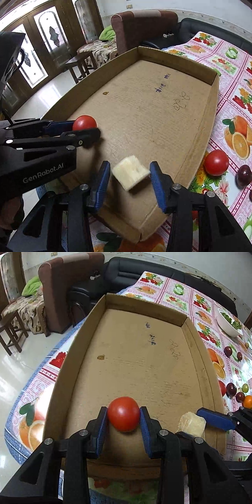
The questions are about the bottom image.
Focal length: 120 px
distance from the red tomato seen at (123, 414) to the point at (50, 392) is roughly four inches
In the real scene, the shallow cardboard box seen at (129, 360) and the point at (127, 469) are separated by five inches, point to point.
Measured from the camera, the red tomato seen at (123, 414) is four inches away.
From the lens, the point at (46, 304) is about thirty-three inches away.
